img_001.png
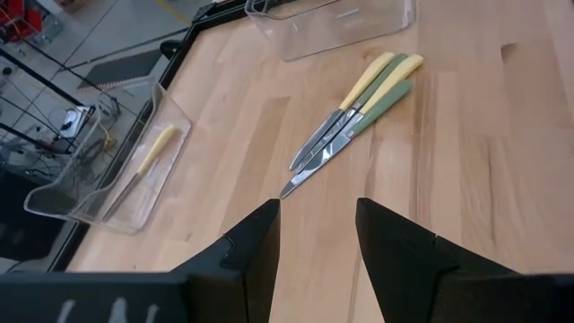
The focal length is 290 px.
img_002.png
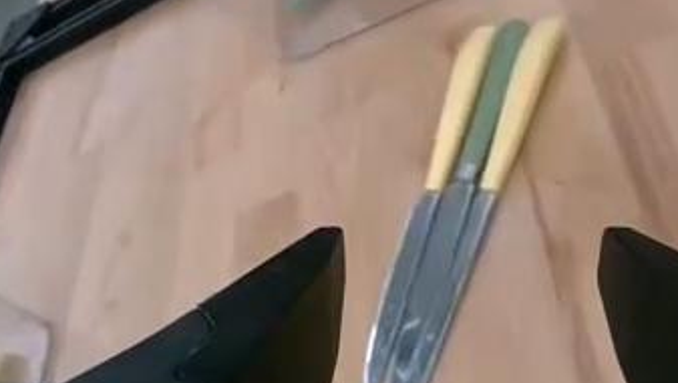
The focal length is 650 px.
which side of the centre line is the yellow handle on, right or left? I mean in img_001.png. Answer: right
